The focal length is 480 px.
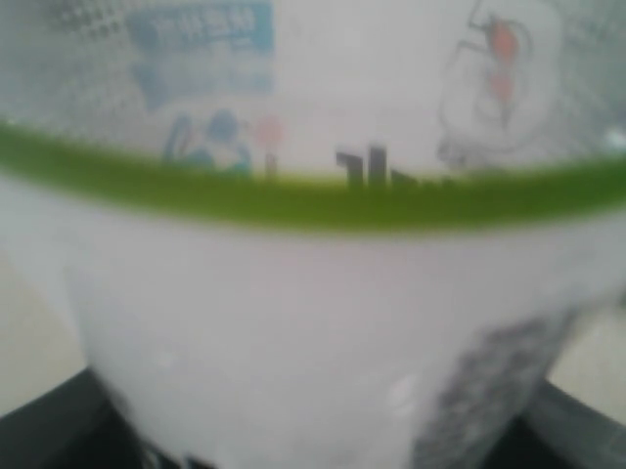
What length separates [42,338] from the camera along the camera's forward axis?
0.734 feet

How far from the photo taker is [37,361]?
214 mm

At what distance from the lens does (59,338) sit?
0.725 ft

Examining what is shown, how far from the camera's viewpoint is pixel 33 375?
20.9 cm
